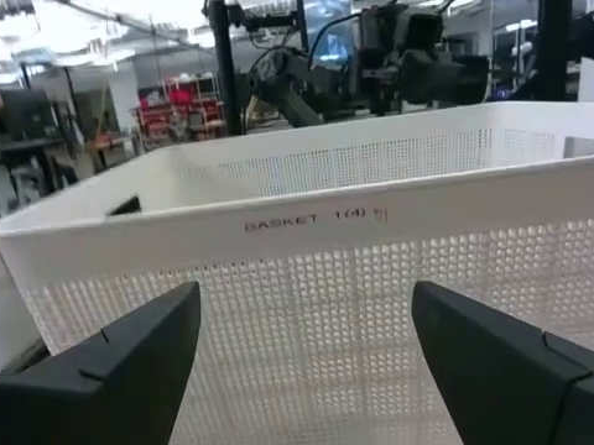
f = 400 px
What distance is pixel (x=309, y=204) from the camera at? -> Close to 154mm.
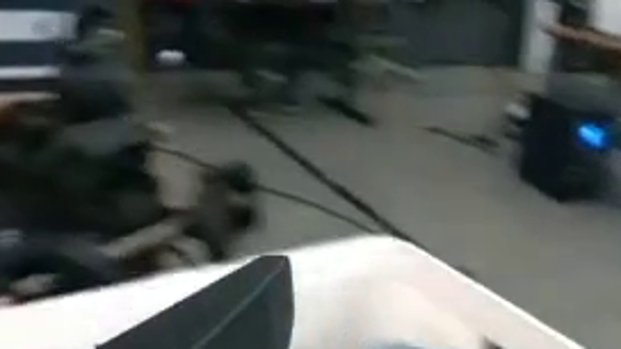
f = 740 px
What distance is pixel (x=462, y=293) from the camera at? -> Close to 452mm.
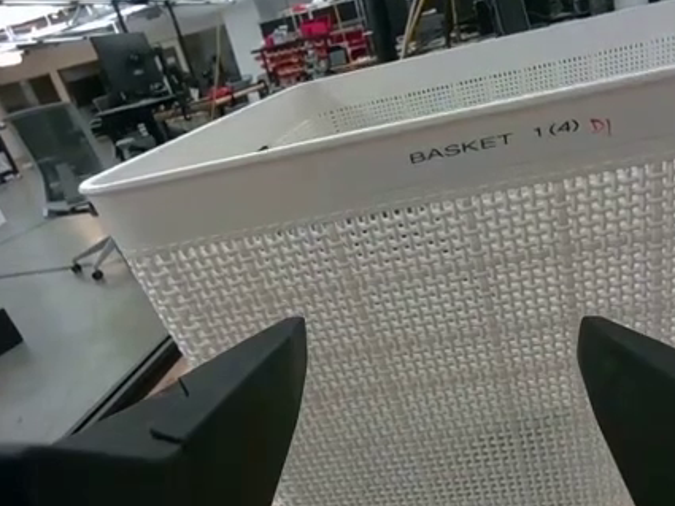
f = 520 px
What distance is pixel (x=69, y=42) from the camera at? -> Close to 5424mm.
